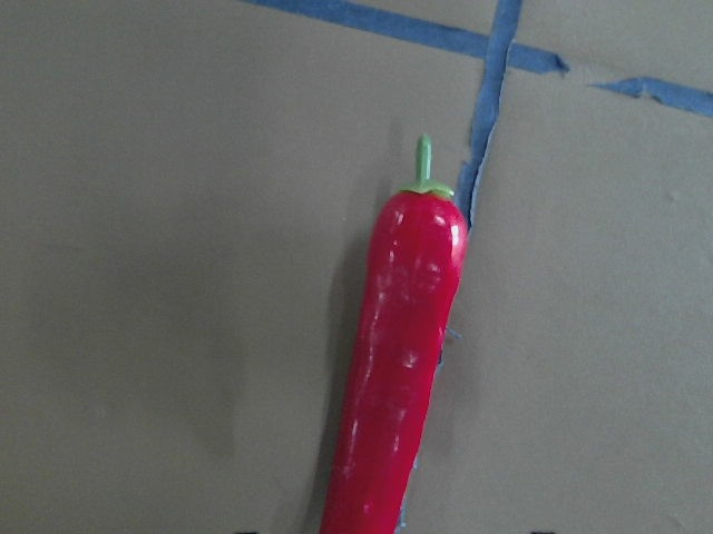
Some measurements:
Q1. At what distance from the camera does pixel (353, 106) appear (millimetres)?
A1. 204

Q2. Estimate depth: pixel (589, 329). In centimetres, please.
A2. 20.5

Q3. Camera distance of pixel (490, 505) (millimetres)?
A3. 200

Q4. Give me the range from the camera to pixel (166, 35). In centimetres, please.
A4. 20.1

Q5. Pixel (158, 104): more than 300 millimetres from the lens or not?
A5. No.

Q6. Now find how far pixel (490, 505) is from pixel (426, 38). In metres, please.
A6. 0.185

